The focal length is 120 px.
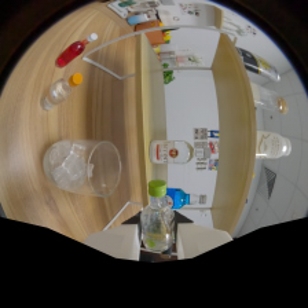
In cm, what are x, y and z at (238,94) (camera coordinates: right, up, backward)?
(14.6, 10.5, -14.7)

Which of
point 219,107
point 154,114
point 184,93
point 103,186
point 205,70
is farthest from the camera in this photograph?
point 184,93

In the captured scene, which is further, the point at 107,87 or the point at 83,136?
the point at 107,87

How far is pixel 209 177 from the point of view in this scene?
1934mm

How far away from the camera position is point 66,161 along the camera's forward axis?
0.353 feet

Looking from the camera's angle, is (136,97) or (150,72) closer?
(136,97)

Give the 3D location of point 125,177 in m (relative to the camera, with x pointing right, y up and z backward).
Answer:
(-0.106, -0.088, -0.439)

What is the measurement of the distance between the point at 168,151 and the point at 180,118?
182.2cm

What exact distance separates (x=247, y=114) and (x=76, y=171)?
9.18 inches

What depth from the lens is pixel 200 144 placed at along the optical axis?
1.868 m

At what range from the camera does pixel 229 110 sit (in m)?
0.212

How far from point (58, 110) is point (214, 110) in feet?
6.657

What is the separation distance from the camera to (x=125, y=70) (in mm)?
389

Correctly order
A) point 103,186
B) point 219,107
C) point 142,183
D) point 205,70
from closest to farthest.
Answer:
1. point 103,186
2. point 142,183
3. point 219,107
4. point 205,70

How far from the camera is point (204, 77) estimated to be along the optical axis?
1.592 m

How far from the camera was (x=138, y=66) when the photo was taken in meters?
0.148

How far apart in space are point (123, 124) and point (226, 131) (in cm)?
33.2

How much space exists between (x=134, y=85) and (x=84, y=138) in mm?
371

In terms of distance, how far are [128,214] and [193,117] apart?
5.779 feet

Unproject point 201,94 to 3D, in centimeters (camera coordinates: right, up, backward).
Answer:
(77.5, 99.6, -167.9)

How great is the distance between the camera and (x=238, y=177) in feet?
0.568

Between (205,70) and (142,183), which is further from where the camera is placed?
(205,70)

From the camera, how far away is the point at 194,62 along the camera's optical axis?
1.014m
